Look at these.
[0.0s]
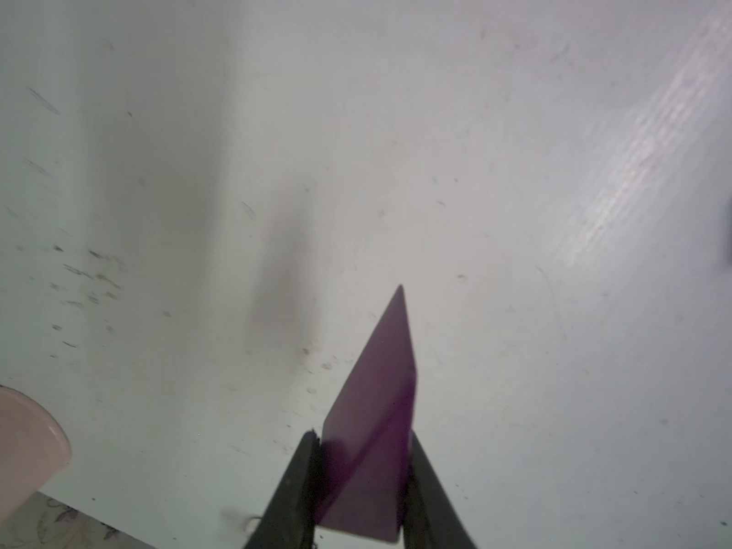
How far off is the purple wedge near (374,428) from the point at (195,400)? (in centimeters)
Best guess: 19.7 cm.

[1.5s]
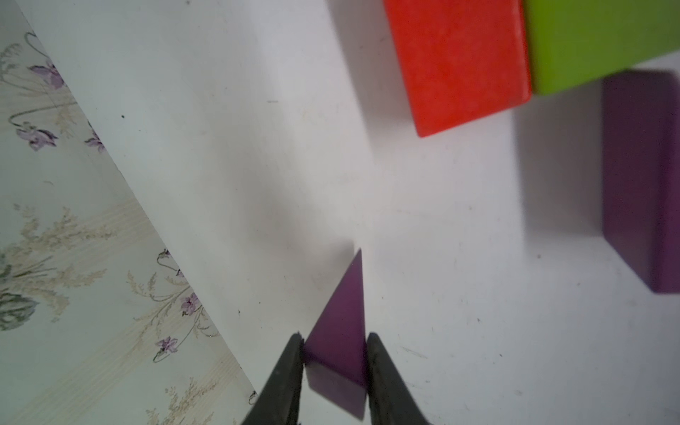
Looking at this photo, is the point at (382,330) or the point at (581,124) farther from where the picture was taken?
Looks like the point at (382,330).

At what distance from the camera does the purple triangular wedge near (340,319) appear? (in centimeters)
About 9.1 cm.

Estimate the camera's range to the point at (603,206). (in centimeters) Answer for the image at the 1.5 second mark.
Roughly 8.6 cm.

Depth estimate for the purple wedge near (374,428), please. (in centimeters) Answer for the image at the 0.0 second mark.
About 7.0 cm.

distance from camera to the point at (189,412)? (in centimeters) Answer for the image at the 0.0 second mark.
The depth is 22.2 cm.

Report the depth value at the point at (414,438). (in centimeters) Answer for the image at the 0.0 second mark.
Maybe 8.8 cm.

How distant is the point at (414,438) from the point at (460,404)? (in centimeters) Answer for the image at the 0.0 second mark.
~10.1 cm

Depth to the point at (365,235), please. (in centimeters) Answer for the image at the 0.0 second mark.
Approximately 15.1 cm.

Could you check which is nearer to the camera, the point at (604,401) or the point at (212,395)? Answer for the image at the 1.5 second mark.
It's the point at (604,401).

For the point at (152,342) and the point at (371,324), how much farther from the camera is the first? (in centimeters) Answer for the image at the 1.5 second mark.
by 8.0 cm

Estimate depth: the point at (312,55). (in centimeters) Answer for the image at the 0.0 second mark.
It's about 12.6 cm away.

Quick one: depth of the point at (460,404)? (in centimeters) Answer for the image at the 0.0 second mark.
17.7 cm or so.

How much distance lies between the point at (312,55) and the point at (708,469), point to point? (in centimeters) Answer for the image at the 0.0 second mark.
They're about 27.2 cm apart.

